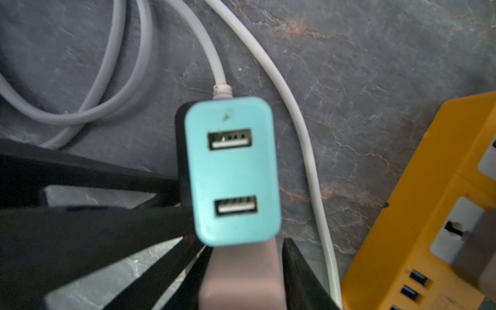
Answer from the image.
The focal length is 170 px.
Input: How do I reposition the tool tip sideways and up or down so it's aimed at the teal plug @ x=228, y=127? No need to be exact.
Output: 1 cm left, then 7 cm up
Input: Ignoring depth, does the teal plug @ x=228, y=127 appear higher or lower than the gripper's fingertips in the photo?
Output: higher
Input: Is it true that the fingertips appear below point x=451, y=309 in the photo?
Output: no
